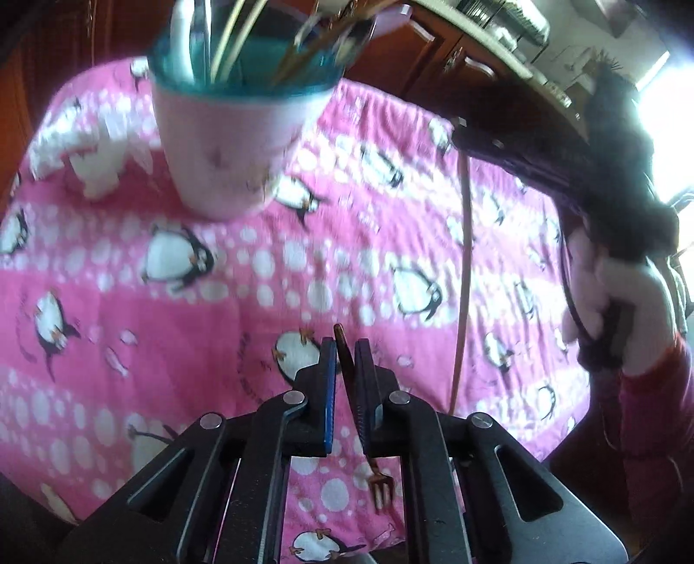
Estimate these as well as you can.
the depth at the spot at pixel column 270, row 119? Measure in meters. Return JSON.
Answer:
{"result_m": 0.107}
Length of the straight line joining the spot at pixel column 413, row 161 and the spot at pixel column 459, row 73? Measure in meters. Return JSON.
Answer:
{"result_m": 0.833}
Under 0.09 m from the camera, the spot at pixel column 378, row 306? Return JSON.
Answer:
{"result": false}
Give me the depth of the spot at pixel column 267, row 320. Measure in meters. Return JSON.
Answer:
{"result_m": 0.165}
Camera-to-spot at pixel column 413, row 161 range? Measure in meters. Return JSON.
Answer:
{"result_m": 0.293}
